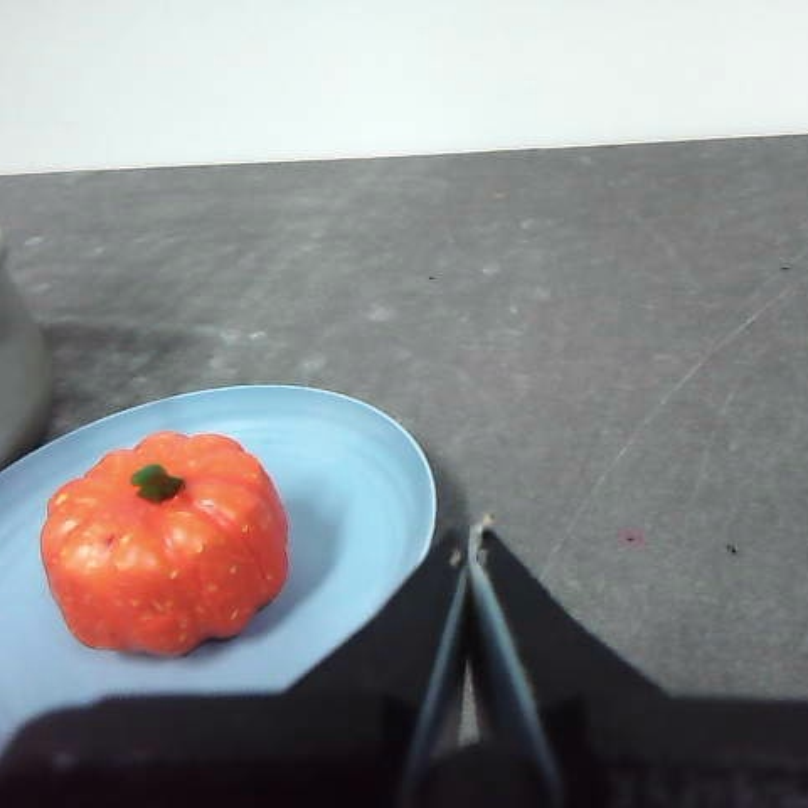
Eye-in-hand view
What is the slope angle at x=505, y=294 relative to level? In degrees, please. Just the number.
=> 0
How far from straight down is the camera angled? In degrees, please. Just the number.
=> 57
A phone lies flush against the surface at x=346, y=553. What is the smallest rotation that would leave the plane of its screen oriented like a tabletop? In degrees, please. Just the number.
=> 1
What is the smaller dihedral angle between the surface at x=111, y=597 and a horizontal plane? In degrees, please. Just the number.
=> 77
